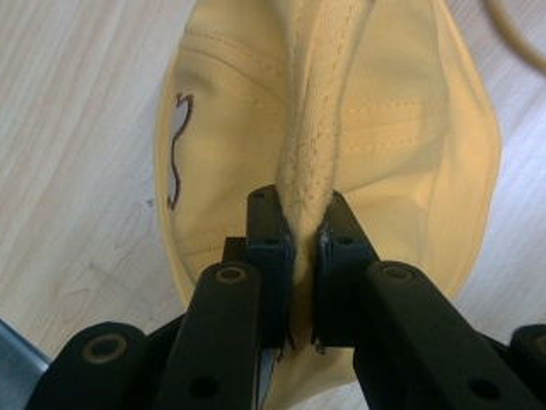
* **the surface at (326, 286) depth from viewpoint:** 8.1 cm.
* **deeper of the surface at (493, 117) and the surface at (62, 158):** The surface at (62, 158).
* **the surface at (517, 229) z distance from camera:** 21.4 cm.
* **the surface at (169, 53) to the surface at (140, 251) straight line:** 13.0 cm.
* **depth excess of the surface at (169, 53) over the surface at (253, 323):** 16.9 cm.
